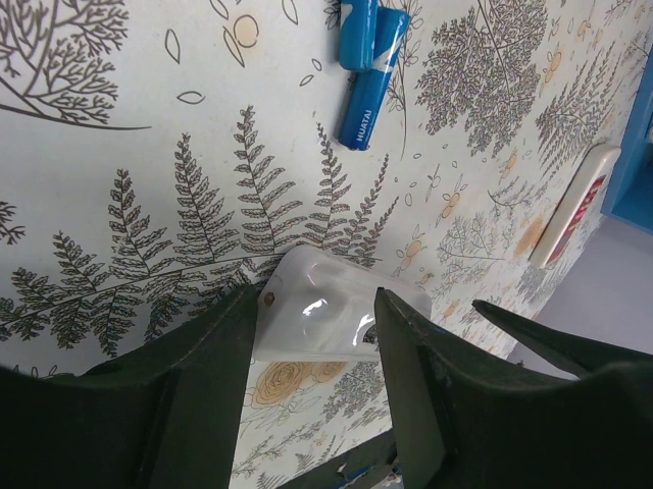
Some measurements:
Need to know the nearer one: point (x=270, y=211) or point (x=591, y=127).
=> Point (x=270, y=211)
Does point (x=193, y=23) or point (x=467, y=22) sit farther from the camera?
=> Point (x=467, y=22)
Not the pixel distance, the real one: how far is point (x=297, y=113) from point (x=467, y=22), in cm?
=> 8.5cm
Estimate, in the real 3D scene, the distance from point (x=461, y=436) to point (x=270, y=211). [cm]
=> 9.4cm
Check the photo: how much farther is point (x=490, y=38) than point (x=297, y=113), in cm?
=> 4.6cm
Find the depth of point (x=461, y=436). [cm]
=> 6.2cm
